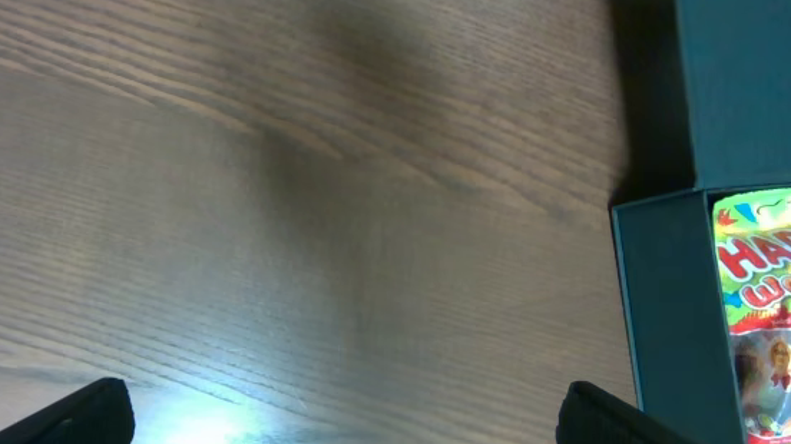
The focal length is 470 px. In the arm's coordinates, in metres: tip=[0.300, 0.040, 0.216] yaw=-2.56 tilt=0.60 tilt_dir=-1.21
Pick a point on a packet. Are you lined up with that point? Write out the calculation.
Packet: pixel (754, 215)
Spot straight below the gripper: (288, 332)
Offset right in the image ≈ 0.316 m
Offset up in the image ≈ 0.083 m
Image right, in the arm's axes = (cos(yaw), sin(yaw)) = (cos(-2.56), sin(-2.56)) = (-0.836, -0.549)
Image up, in the arm's axes = (-sin(yaw), cos(yaw)) = (0.549, -0.836)
Move = offset right × image right + offset up × image up = 0.316 × (-0.836, -0.549) + 0.083 × (0.549, -0.836) = (-0.219, -0.243) m
New position = tip + move = (0.300, 0.040) + (-0.219, -0.243) = (0.081, -0.203) m
Distance to move = √((-0.219)² + (-0.243)²) = 0.327 m
Lined up (within 0.02 m)? 0.327 ≥ 0.02, so no
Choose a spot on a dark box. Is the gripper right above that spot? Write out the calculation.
Dark box: pixel (708, 47)
Spot straight below the gripper: (288, 332)
Offset right in the image ≈ 0.258 m
Offset up in the image ≈ 0.185 m
Image right, in the arm's axes = (cos(yaw), sin(yaw)) = (cos(-2.56), sin(-2.56)) = (-0.836, -0.549)
Image up, in the arm's axes = (-sin(yaw), cos(yaw)) = (0.549, -0.836)
Move = offset right × image right + offset up × image up = 0.258 × (-0.836, -0.549) + 0.185 × (0.549, -0.836) = (-0.114, -0.296) m
New position = tip + move = (0.300, 0.040) + (-0.114, -0.296) = (0.186, -0.256) m
Distance to move = √((-0.114)² + (-0.296)²) = 0.317 m
Lined up (within 0.02 m)? 0.317 ≥ 0.02, so no
